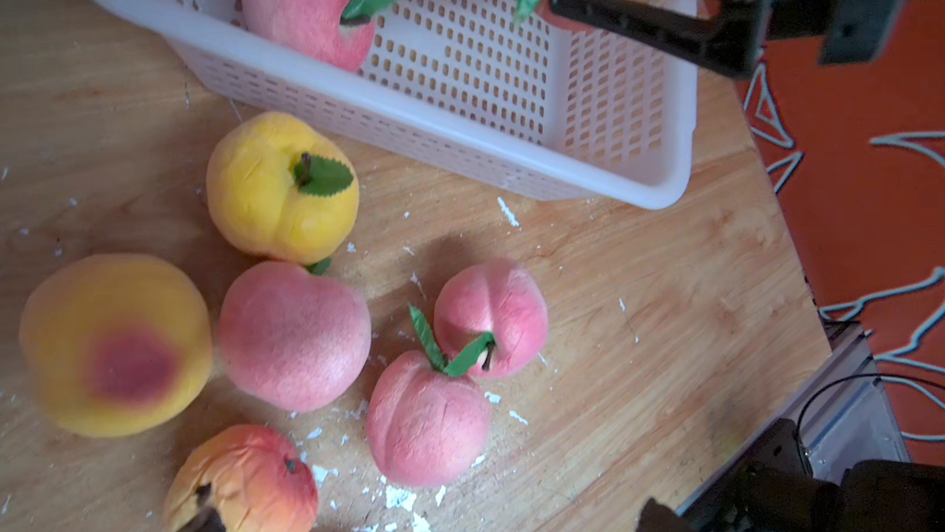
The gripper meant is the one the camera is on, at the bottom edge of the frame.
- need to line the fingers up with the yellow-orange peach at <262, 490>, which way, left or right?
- left
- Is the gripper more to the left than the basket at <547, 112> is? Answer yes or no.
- yes
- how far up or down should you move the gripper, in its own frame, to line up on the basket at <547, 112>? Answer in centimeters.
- up by 7.2 centimeters
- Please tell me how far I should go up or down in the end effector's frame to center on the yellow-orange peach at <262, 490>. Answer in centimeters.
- down by 6.9 centimeters
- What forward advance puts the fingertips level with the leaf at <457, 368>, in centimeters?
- 12.5 centimeters
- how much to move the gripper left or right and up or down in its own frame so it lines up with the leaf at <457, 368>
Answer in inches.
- right by 0.9 inches and down by 1.8 inches
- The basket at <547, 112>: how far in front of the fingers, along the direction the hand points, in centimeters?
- 32.3 centimeters
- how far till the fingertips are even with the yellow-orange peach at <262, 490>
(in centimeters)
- 6.7 centimeters
